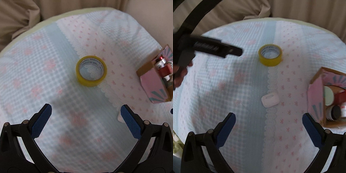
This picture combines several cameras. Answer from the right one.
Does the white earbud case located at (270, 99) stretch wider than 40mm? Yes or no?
Yes.
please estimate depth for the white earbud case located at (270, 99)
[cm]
Depth: 28.2cm.
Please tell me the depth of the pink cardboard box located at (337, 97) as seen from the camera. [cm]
Depth: 25.2cm.
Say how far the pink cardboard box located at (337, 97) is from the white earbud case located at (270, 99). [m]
Roughly 0.288m in a straight line.
